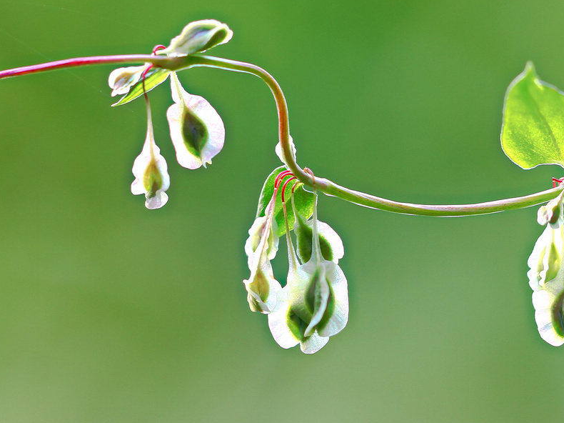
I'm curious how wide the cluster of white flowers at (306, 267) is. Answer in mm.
9 millimeters
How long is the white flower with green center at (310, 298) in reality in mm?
13 millimeters
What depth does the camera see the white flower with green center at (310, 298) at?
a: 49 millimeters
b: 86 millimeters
b: 86 millimeters
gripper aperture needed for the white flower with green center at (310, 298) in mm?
7 millimeters
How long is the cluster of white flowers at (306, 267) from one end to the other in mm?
19 millimeters
